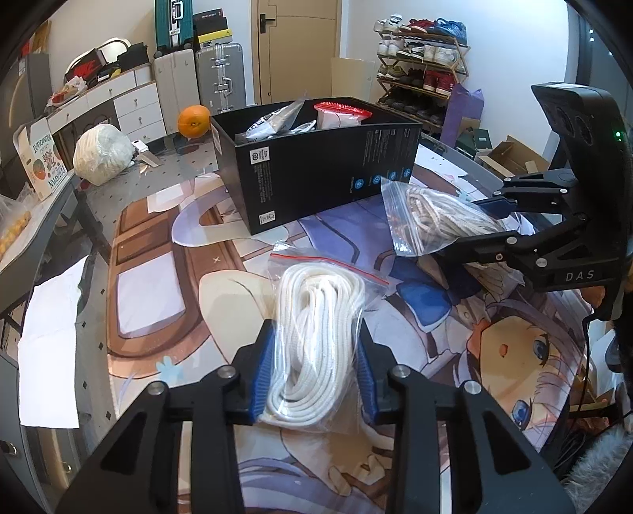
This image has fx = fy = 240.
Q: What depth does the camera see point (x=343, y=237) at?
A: Approximately 18.7 cm
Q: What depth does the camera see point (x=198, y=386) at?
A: Approximately 6.5 cm
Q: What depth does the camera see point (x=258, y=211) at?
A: Approximately 17.2 cm
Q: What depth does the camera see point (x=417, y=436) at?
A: Approximately 4.6 cm
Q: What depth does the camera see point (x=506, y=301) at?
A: Approximately 14.7 cm
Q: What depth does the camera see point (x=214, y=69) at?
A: Approximately 120.4 cm
